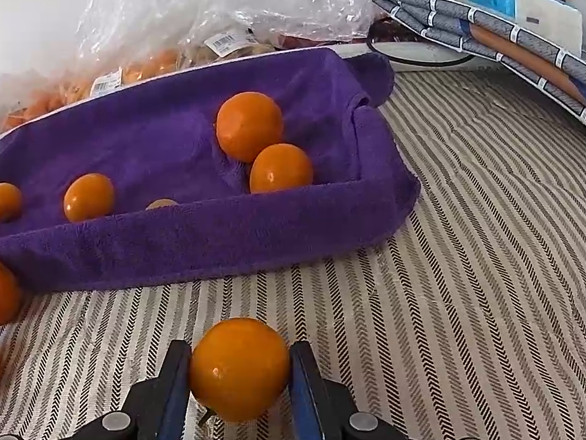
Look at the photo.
### can you tell me if the oranges is down or up from the tangerine in the picture?
up

### Do you think the tangerine is too wide for the gripper fingers if they open to 50 millimeters? Yes or no?
No.

### Would a robot that picked up the tangerine and carried it to the oranges need to move it farther from the camera or closer to the camera?
farther

